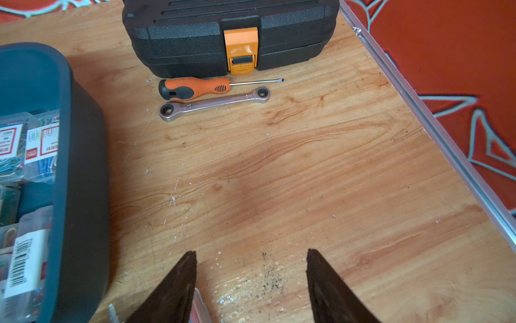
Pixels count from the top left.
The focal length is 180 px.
- Looking at this photo directly, which side of the picture is the black case at column 176, row 29 on, left or right?
= left
- If the photo were flipped upside down, which of the screwdriver at column 183, row 89 or the orange latch at column 240, row 39 would end up nearer the bottom edge?
= the orange latch
- Splitting the image down the middle, would the right piece hold less or more of the wrench at column 172, row 110 than the left piece?
= less
- If the robot shifts sideways to the camera's right, does it go away from or toward the wrench at column 172, row 110?
= away from
- Which side of the black case at column 176, row 29 would you tap to send it away from the middle of the picture, right or left?
= right
